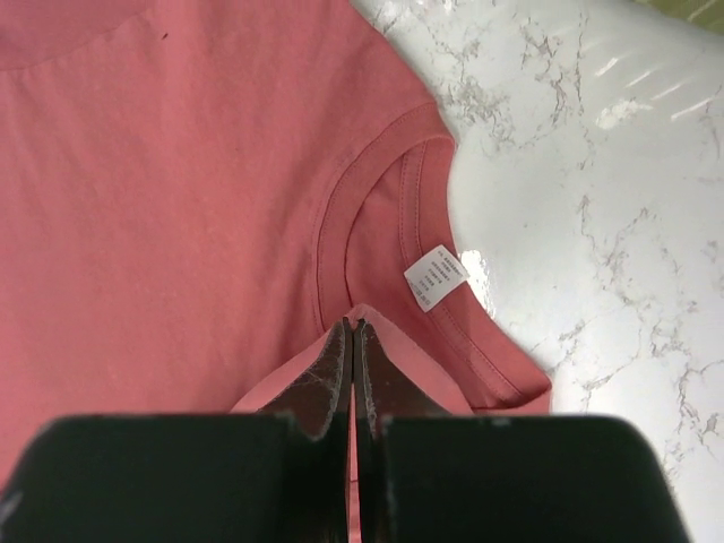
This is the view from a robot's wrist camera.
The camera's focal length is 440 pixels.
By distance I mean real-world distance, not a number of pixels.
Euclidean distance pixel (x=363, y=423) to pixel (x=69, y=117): 29.6 cm
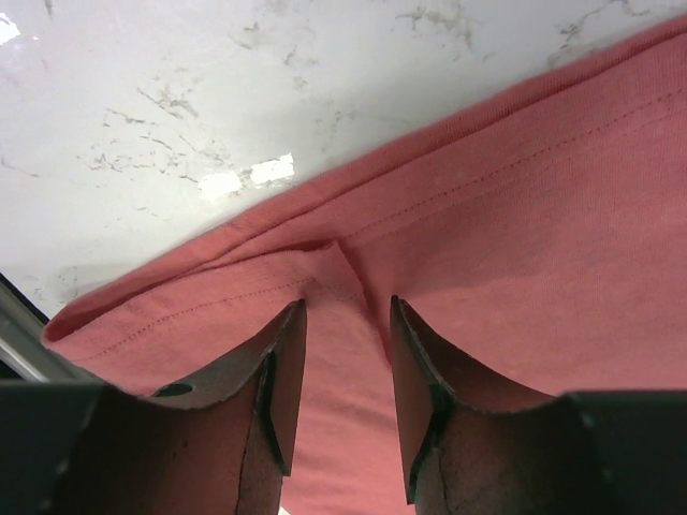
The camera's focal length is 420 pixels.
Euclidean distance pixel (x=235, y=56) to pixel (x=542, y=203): 9.8 cm
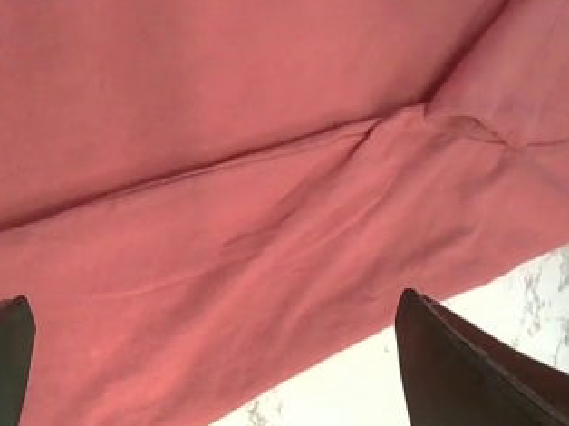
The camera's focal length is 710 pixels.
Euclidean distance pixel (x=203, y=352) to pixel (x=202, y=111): 10.8 cm
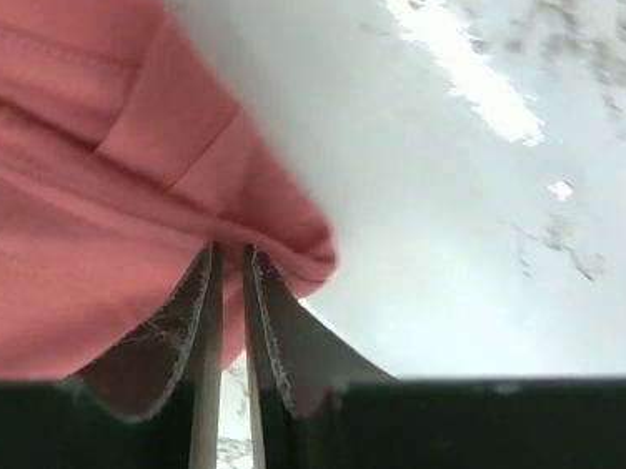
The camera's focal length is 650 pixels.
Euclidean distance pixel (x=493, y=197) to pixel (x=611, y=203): 2.7 cm
